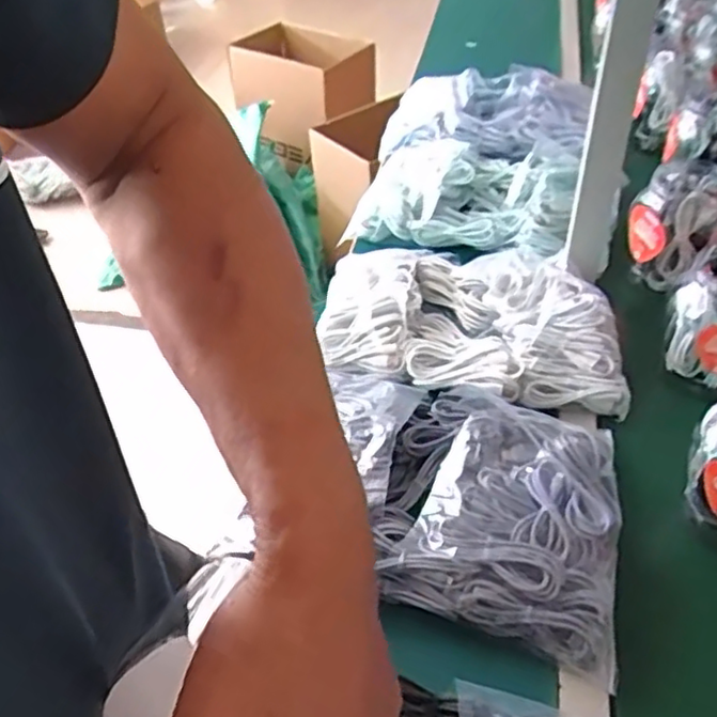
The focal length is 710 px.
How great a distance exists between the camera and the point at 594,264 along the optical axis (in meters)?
0.955

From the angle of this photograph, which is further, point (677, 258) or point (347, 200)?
point (347, 200)

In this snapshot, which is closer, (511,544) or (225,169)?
(225,169)

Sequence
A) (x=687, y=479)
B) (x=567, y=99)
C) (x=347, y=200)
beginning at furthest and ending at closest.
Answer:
(x=347, y=200)
(x=567, y=99)
(x=687, y=479)

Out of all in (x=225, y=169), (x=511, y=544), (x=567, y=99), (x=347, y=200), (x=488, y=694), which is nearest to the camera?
(x=225, y=169)

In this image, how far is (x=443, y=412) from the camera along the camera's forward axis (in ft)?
2.500

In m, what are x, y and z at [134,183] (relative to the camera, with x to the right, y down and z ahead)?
(-0.108, -0.084, 0.336)

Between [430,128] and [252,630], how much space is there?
1056mm

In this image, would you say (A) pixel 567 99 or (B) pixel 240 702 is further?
(A) pixel 567 99

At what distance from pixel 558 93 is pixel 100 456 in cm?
115.1

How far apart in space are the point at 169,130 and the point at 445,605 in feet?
1.471

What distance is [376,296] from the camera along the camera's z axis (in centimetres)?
85.3

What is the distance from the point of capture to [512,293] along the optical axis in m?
0.848

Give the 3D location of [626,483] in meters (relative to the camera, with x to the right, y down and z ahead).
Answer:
(0.283, 0.132, 0.758)

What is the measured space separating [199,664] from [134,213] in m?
0.203

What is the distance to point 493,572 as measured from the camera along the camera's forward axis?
597 mm

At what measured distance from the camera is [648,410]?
2.581 ft

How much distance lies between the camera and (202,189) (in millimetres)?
336

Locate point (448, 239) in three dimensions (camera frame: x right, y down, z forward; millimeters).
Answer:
(126, -167, 1002)

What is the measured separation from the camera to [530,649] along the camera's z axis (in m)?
0.599

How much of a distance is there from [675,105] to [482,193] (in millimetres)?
320

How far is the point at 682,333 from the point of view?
2.589 feet

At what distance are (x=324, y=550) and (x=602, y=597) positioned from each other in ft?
1.328
